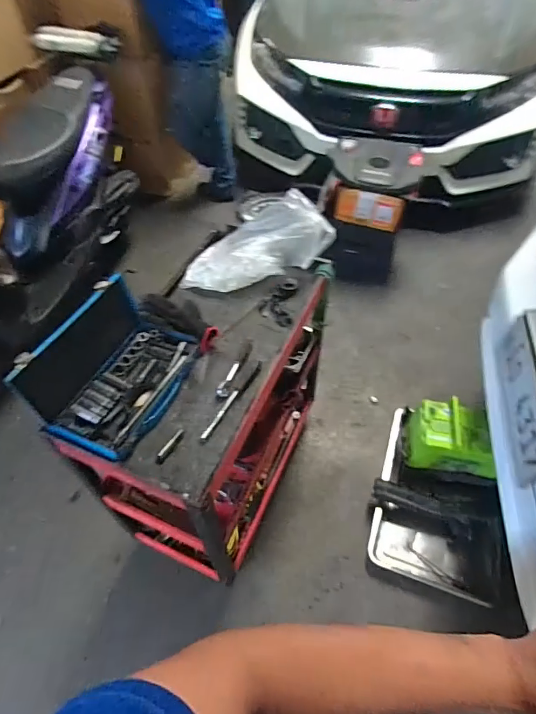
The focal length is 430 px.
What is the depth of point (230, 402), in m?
0.864
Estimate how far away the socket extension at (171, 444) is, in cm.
81.1
